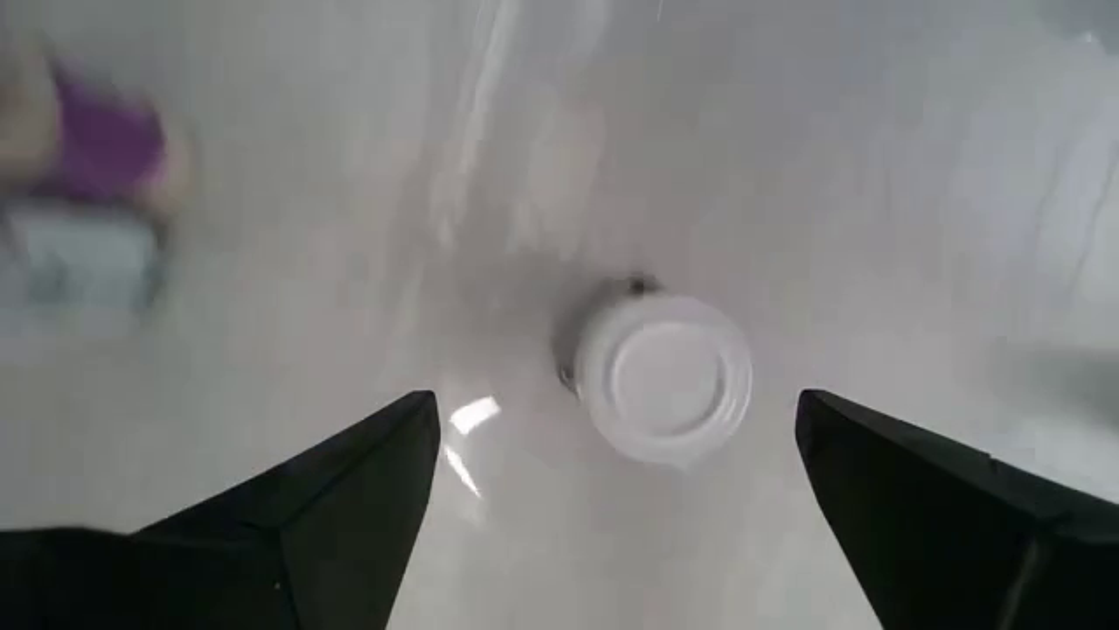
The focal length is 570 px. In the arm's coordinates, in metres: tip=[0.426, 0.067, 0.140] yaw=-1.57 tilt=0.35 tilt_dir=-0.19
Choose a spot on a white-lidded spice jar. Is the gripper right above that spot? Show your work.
White-lidded spice jar: at (665, 375)
Where the gripper would land: (602, 385)
Error right in the image ≈ 0.016 m
Error up in the image ≈ 0.003 m
Image right, in the arm's axes = (cos(yaw), sin(yaw)) = (cos(-1.57), sin(-1.57)) = (0.001, -1.000)
Image up, in the arm's axes = (-sin(yaw), cos(yaw)) = (1.000, 0.001)
Move = error right × image right + error up × image up = 0.016 × (0.001, -1.000) + 0.003 × (1.000, 0.001) = (0.003, -0.016) m
Target = tip + move = (0.426, 0.067) + (0.003, -0.016) = (0.429, 0.051) m
Length of the move = √(0.003² + (-0.016)²) = 0.016 m
Lined up (within 0.02 m)? 0.016 < 0.02, so yes
